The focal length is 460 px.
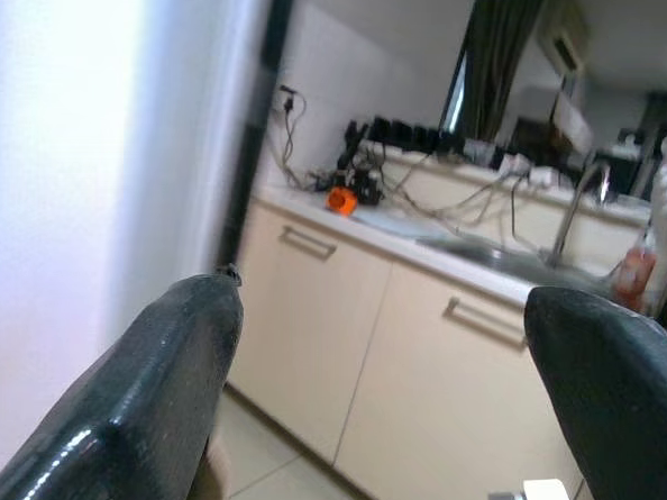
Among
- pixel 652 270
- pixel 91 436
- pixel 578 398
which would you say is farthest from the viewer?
pixel 652 270

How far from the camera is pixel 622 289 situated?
963mm

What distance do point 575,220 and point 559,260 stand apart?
10.3 centimetres

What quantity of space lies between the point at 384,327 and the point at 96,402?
98.7cm

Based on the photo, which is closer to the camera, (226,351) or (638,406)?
(638,406)

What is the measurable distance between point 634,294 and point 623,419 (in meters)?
1.063

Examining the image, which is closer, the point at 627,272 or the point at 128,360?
the point at 128,360

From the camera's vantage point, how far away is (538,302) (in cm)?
9.7

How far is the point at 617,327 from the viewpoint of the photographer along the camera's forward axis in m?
0.072

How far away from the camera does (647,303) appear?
3.040 ft

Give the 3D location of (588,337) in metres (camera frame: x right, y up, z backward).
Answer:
(0.044, -0.015, -0.077)

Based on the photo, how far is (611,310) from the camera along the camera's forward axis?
0.253 ft

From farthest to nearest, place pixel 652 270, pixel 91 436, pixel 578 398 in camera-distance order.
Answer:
pixel 652 270, pixel 578 398, pixel 91 436

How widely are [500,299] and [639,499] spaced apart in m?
0.889

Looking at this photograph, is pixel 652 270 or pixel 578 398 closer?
pixel 578 398

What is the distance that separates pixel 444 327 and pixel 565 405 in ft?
2.956

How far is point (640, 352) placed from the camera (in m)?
0.066

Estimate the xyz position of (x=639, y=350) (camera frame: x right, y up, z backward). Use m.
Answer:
(0.045, -0.015, -0.067)

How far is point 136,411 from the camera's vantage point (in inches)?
2.33

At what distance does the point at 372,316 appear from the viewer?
3.414 ft

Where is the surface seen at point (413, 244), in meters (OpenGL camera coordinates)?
(0.176, 0.011, -0.998)

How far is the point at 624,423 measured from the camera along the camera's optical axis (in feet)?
0.224
